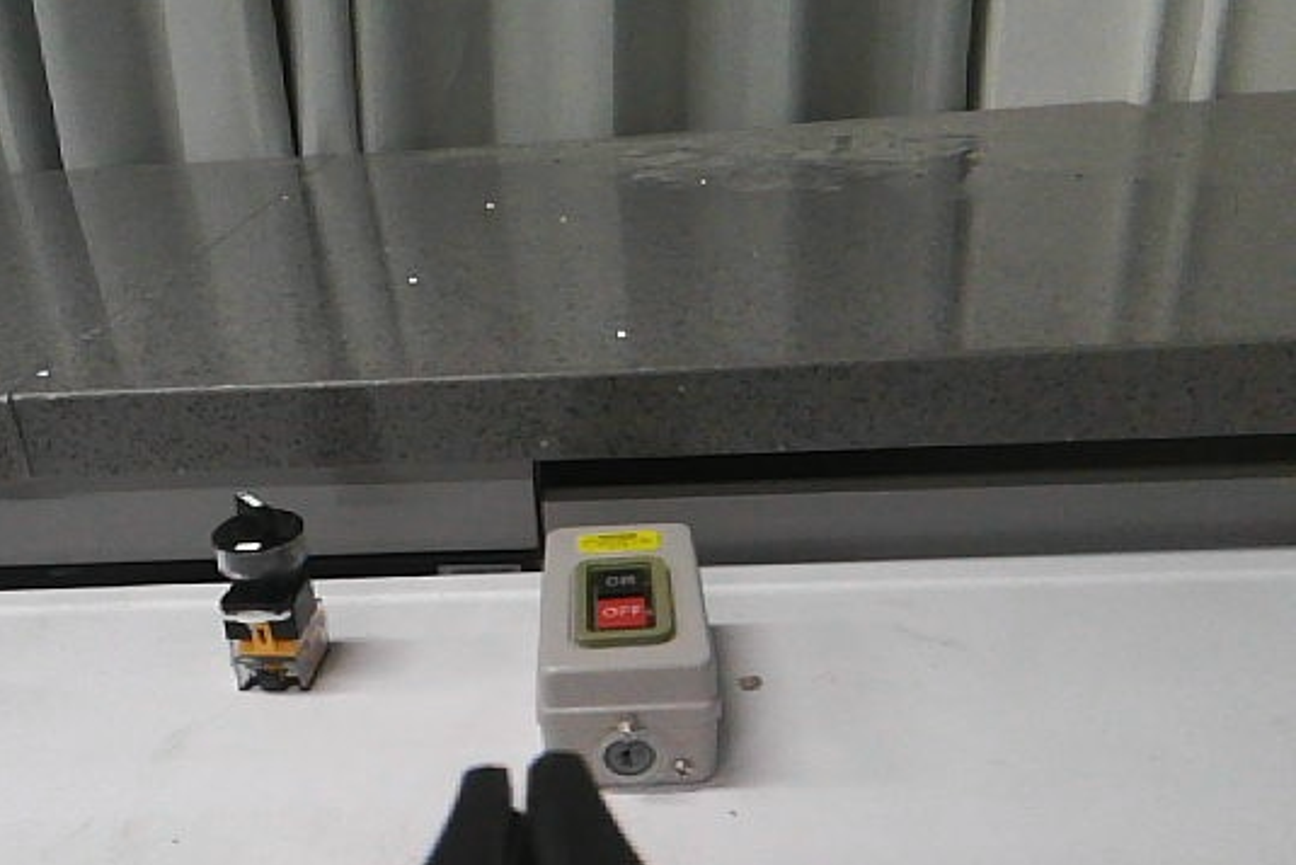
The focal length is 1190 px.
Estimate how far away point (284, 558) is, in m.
0.443
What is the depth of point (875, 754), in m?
0.405
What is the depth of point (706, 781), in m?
0.398
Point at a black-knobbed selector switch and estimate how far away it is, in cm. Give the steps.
Location: (270, 602)
Edge pixels: (248, 493), (286, 686)
Size in pixels = √((286 − 248)² + (686 − 493)²) = 197 px
Physical size ≈ 7.6 cm
Distance from the camera = focal length × physical size ÷ size in pixels = 1190 × 7.6 ÷ 197 = 45.9 cm
